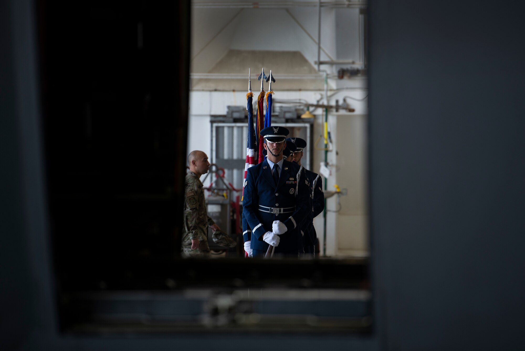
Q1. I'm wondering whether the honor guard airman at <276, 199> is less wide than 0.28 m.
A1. No.

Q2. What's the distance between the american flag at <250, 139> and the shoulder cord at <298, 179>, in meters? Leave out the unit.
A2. 0.8

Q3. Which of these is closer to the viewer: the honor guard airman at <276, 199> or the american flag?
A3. honor guard airman

